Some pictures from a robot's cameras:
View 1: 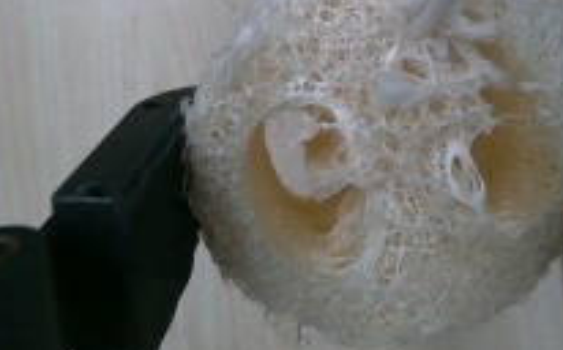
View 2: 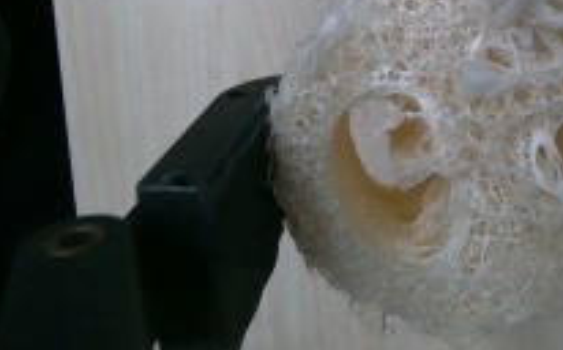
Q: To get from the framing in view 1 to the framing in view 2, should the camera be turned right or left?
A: left
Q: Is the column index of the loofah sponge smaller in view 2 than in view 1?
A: no
